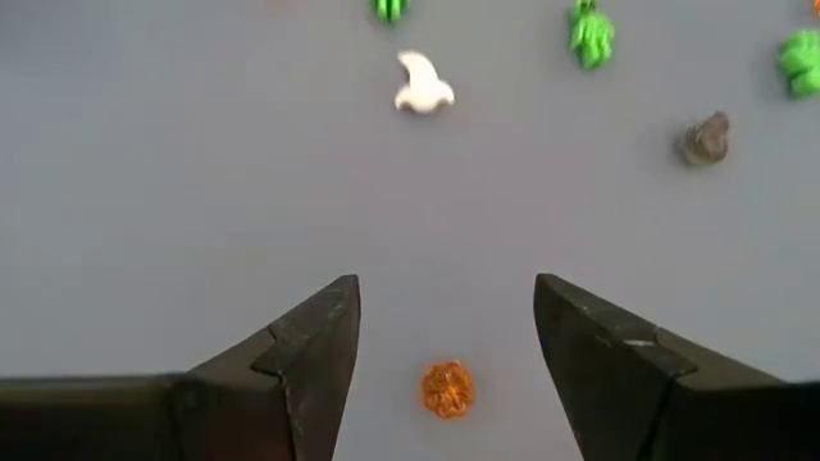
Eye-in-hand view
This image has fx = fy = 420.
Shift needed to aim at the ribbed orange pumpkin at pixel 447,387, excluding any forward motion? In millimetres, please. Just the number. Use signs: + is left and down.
[-7, 64]
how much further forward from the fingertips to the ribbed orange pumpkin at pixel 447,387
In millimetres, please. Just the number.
41
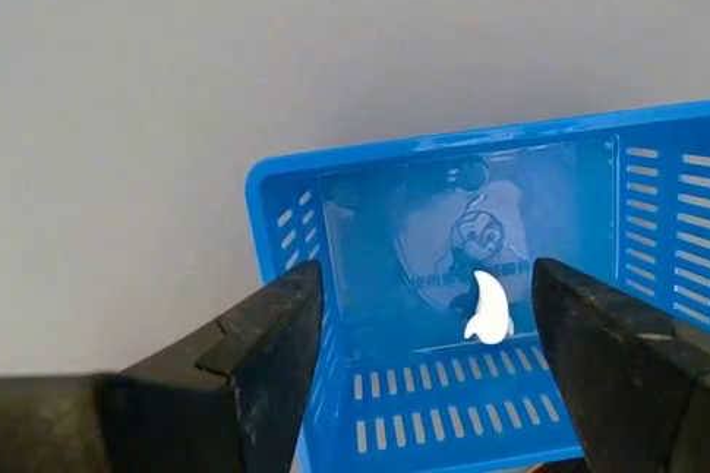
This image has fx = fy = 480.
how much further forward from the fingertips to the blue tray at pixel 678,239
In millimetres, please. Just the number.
62
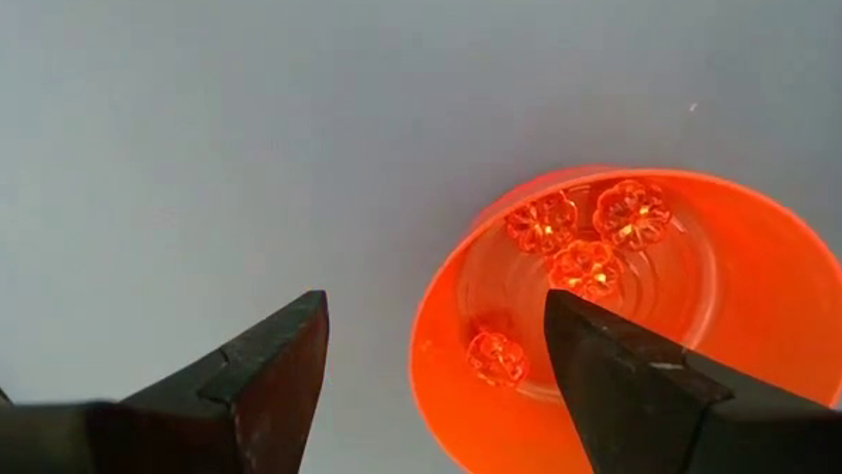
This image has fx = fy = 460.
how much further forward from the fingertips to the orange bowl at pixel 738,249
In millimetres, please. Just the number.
35
